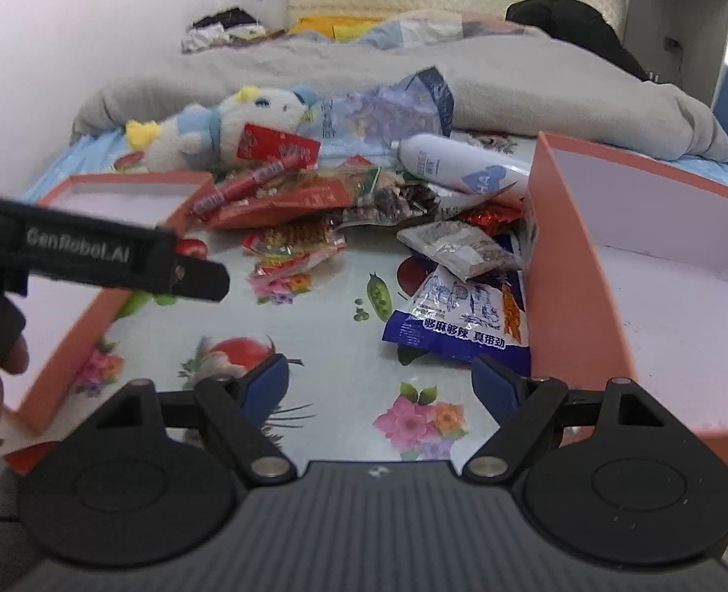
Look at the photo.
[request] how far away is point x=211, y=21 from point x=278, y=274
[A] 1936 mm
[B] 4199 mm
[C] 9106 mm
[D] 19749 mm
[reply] A
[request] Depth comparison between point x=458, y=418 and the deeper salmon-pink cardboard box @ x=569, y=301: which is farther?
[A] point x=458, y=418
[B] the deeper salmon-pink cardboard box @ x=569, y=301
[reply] A
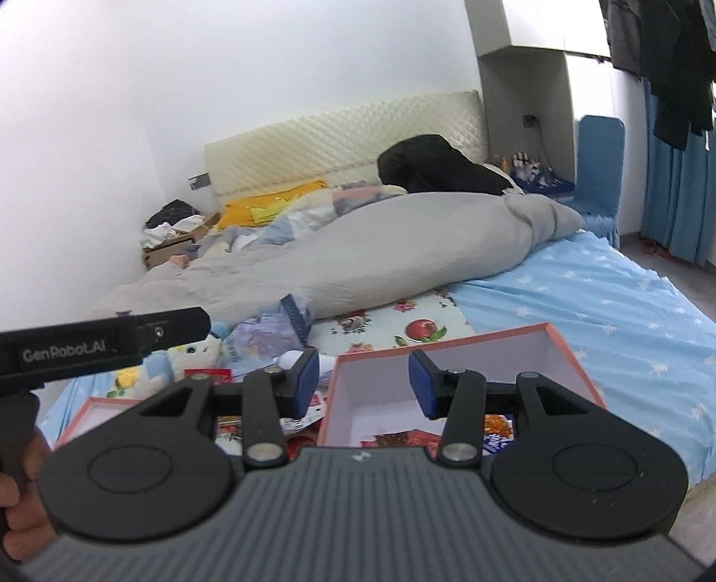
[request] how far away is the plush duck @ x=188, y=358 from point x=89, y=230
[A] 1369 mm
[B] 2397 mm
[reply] A
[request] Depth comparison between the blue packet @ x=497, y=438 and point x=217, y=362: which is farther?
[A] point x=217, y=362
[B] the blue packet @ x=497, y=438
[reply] A
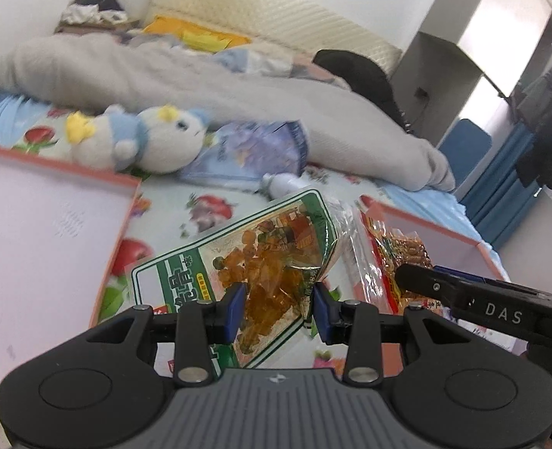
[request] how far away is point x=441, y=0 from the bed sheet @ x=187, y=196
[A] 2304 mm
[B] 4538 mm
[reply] A
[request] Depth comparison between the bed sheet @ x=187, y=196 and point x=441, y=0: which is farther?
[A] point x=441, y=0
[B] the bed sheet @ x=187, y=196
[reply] A
